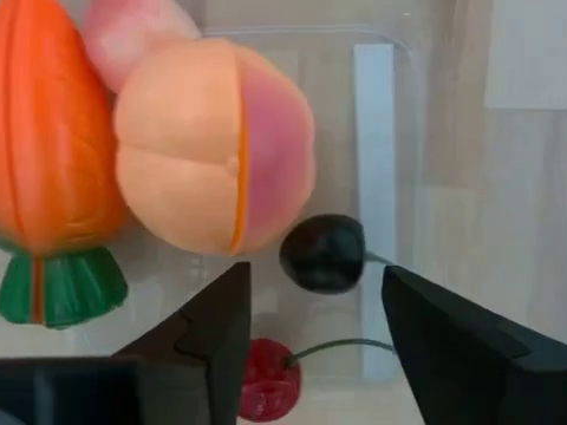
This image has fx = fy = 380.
The orange carrot at (46, 198) needs to end up where the small dark round fruit at (321, 254) is; how far left/right, up/down and forward/back should it go by the camera's axes?
Answer: 7.1 centimeters right, then 1.6 centimeters down, then 2.0 centimeters forward
Would the small dark round fruit at (321, 254) turn out too wide for fingers spreading to 6 centimeters?
Answer: Nope
